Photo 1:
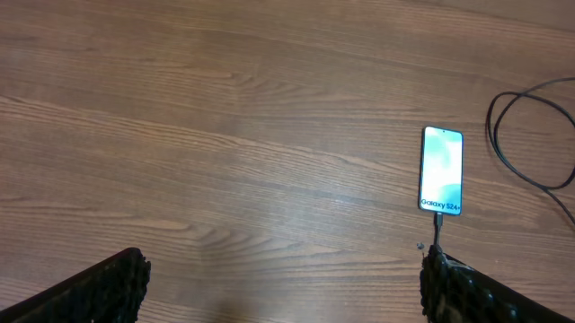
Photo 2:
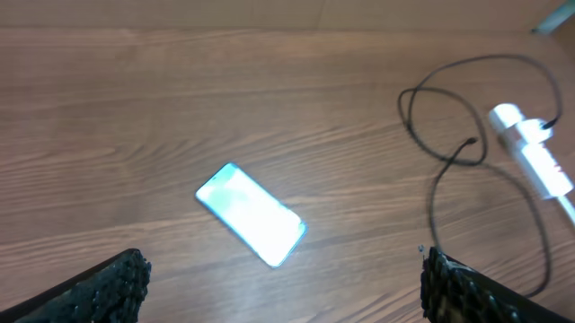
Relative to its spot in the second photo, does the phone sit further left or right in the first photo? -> Right.
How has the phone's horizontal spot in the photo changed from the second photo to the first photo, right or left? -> Right.
